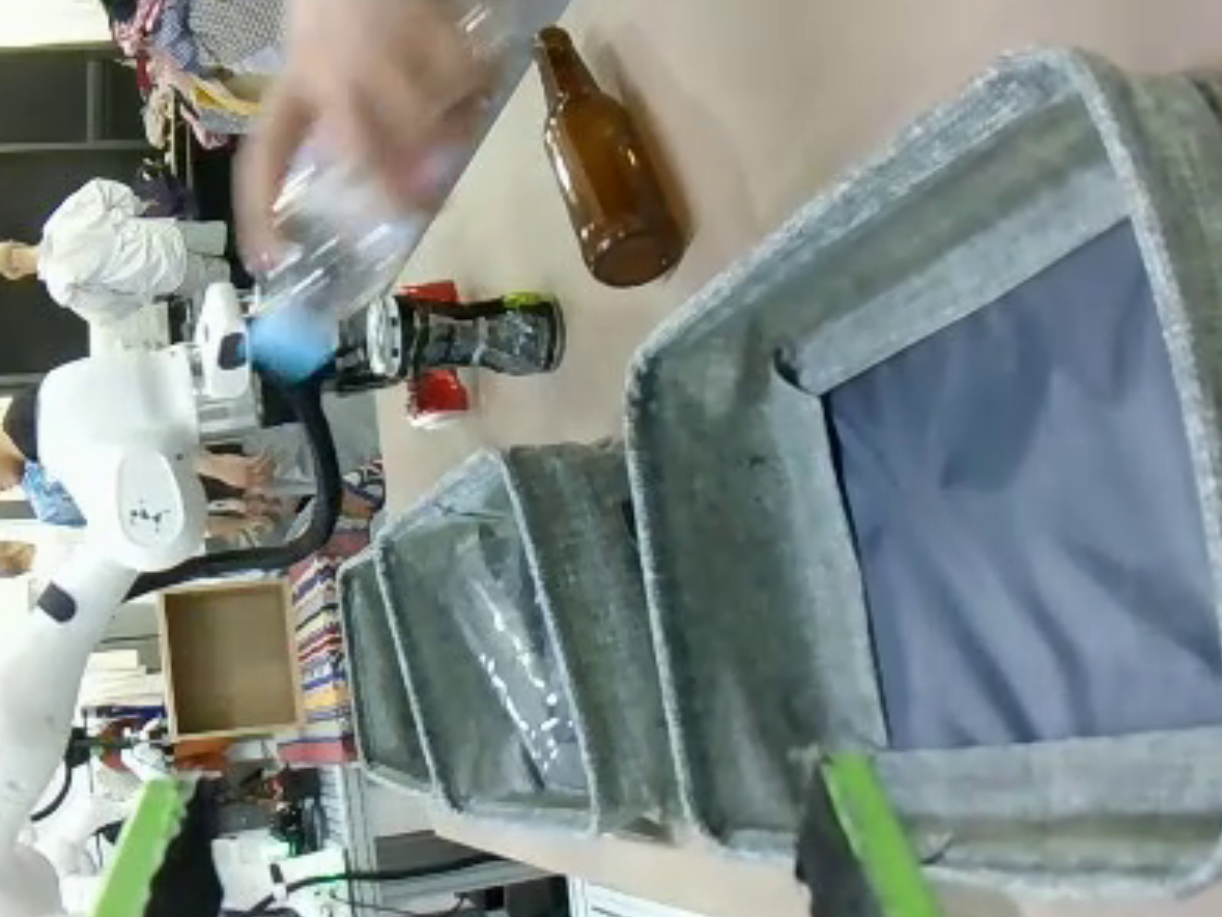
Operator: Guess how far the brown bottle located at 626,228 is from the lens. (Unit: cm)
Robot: The brown bottle located at 626,228 lies at roughly 59.2 centimetres from the camera.
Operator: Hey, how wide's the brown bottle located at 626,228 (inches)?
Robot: To fit around the brown bottle located at 626,228, the fingers should spread 2.1 inches.
